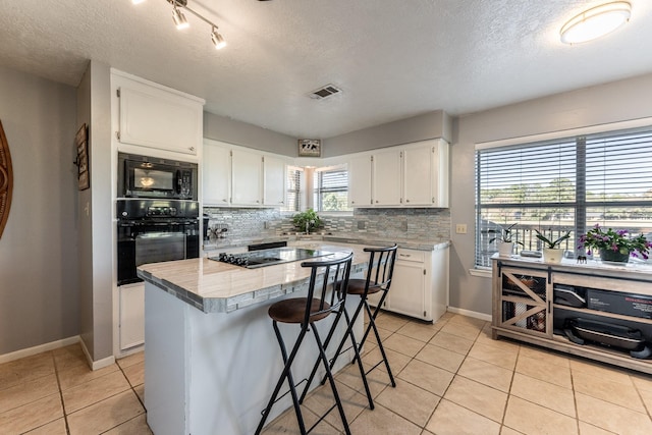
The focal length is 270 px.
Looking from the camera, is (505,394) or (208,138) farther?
(208,138)

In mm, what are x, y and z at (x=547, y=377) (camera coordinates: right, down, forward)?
(1748, 1261, 2150)

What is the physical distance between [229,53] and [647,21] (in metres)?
2.85

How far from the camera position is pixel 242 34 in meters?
1.88

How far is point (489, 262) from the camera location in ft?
10.7

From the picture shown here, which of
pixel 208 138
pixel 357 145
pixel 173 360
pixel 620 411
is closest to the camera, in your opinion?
pixel 173 360

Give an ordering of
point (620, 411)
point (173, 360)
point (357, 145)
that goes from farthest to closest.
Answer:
point (357, 145) → point (620, 411) → point (173, 360)

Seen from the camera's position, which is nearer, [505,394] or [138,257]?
[505,394]

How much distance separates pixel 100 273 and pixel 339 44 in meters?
2.65

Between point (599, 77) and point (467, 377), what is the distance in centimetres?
291

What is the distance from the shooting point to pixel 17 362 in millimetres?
2328

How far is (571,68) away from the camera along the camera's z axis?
2.34 m

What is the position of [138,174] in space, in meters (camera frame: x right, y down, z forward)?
(-1.70, -0.39, 2.47)

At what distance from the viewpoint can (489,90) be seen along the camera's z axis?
273 cm

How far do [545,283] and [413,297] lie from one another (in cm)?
127

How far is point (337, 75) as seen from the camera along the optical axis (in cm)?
246

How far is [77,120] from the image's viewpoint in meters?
2.63

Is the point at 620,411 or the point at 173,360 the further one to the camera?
the point at 620,411

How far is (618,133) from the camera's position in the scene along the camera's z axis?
2.59 metres

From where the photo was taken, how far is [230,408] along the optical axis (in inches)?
56.0

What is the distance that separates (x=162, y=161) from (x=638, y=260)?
4.51 meters

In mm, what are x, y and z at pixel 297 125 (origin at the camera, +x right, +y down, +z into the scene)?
(-399, -1307, 3887)

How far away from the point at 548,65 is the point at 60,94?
4399 millimetres
